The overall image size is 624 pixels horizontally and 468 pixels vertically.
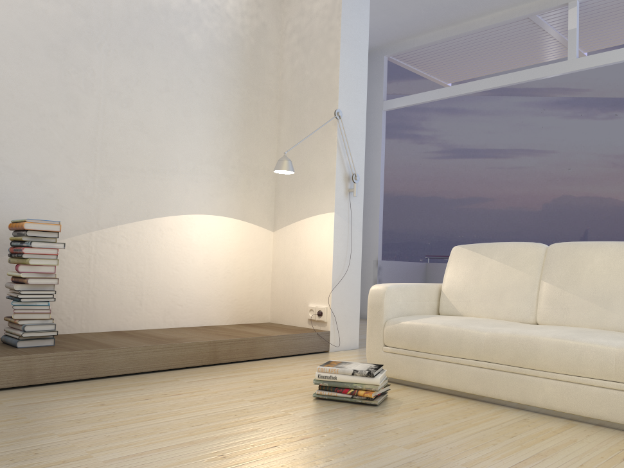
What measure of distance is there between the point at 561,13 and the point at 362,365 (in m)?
5.10

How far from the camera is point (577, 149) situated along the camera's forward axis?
416 inches

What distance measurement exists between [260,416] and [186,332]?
165 centimetres

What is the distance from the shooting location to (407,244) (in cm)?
1071

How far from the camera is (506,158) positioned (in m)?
10.7

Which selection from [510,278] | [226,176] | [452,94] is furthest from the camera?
[452,94]

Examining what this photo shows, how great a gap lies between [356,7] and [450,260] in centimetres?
229

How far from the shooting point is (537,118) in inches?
420

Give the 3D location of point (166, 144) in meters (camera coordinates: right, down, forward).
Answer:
(-1.07, -0.66, 4.21)

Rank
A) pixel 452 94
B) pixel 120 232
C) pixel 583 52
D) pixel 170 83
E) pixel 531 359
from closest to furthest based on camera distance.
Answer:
pixel 531 359 → pixel 120 232 → pixel 170 83 → pixel 452 94 → pixel 583 52

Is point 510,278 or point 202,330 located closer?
point 510,278

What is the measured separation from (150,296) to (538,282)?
261 centimetres

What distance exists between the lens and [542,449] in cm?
214

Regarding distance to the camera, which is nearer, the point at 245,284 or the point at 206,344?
the point at 206,344

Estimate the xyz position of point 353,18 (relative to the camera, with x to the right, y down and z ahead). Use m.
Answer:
(0.34, -1.76, 4.65)

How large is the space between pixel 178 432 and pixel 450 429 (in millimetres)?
1106

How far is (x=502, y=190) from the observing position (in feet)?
34.9

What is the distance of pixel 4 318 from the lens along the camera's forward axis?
10.6ft

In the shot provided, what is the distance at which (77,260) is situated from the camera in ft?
12.2

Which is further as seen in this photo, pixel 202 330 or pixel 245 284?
pixel 245 284

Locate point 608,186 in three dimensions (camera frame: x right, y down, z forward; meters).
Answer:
(5.45, -0.87, 10.48)

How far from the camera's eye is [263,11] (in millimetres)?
4899

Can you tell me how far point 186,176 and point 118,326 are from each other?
121 cm
